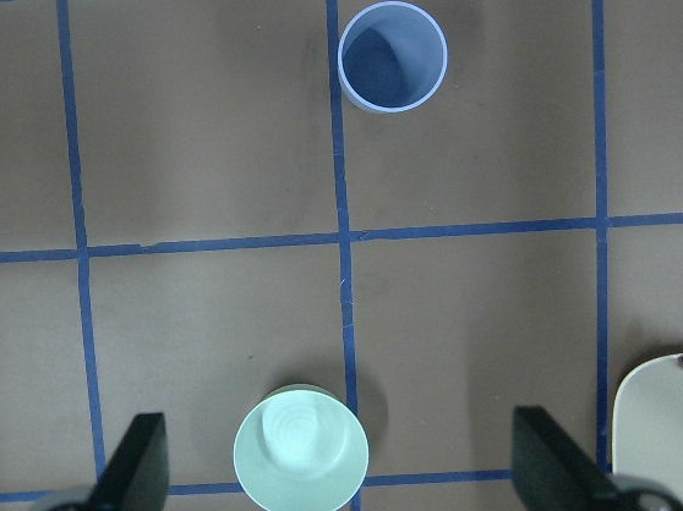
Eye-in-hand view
Estimate the distance between the camera and the outer cup at <393, 53>. (Unit: metres) Just the number.
0.503

In the gripper's own frame, what is the left/right and up/down move toward the outer cup at <393, 53>? (Unit: metres)
right: 0.075; up: 0.164

